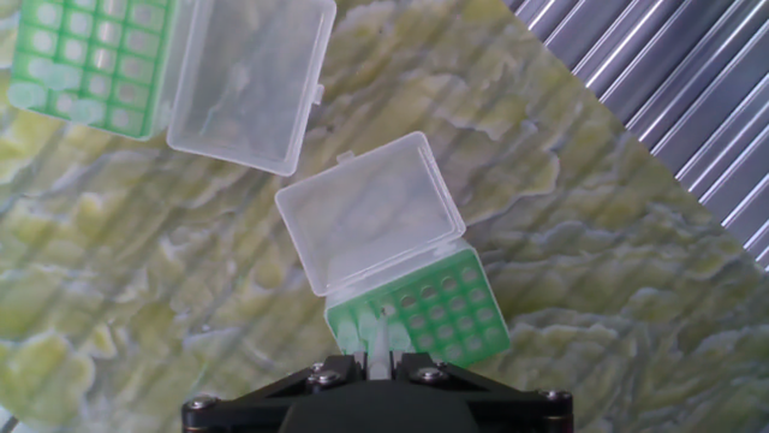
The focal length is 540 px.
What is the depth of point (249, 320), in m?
0.54
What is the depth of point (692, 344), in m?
0.61
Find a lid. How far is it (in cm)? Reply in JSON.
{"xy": [249, 89], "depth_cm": 48.9}
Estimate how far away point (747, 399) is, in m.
0.64
